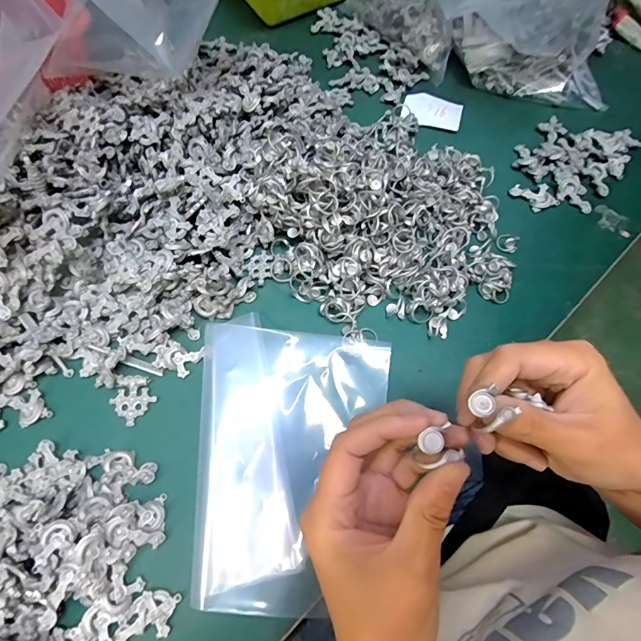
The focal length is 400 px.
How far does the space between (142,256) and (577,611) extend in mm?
417

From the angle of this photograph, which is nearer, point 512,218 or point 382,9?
point 512,218

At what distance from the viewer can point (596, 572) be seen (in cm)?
23.5

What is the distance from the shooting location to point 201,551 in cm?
31.7

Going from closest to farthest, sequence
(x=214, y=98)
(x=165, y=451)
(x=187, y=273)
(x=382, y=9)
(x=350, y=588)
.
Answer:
(x=350, y=588)
(x=165, y=451)
(x=187, y=273)
(x=214, y=98)
(x=382, y=9)

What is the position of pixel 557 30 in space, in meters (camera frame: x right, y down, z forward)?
(0.278, -0.341, 0.472)

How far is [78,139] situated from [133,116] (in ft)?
0.193

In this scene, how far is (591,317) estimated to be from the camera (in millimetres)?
1208

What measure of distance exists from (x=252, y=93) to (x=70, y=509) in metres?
0.448

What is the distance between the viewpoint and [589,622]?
21.0 centimetres

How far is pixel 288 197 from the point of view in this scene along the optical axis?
1.321 feet

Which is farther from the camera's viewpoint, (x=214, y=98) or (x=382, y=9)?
(x=382, y=9)

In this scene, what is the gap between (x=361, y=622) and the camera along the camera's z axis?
168mm

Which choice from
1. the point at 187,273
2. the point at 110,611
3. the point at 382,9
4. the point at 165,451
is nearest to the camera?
the point at 110,611

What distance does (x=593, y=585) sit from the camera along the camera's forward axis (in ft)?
0.740

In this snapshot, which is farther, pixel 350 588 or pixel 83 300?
pixel 83 300

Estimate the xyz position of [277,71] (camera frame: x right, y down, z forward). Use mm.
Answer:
(-51, -299, 483)

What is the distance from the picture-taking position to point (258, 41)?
599 millimetres

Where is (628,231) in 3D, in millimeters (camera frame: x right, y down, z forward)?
(336, -97, 439)

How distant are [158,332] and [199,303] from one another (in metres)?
0.046

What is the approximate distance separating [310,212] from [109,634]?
38.2cm

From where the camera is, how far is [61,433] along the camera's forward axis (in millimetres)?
362

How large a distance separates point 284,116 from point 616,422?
44.1 centimetres
